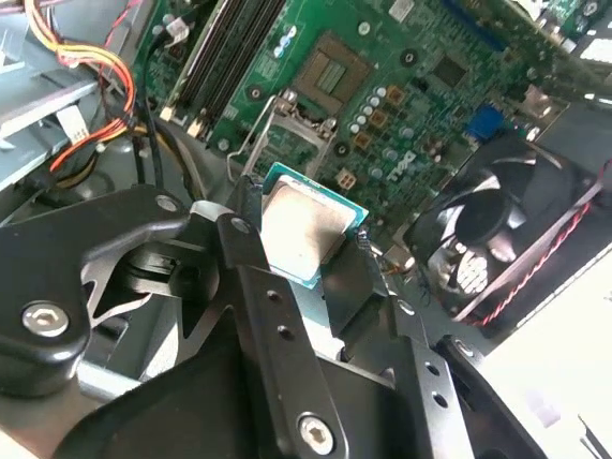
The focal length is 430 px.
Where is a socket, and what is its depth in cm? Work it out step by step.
Pixel: (331, 70)
Edge pixels: (314, 101), (349, 49)
Apparent size = sqrt((349 - 314)**2 + (101 - 49)**2) = 63 px
Real size ~ 4.0 cm
Depth = focal length * real size / apparent size = 430 * 4.0 / 63 = 27.3 cm
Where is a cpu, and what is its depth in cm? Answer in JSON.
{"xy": [304, 231], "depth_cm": 15.0}
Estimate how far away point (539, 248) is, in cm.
19.1
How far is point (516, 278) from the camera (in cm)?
19.6
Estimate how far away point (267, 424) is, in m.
0.06
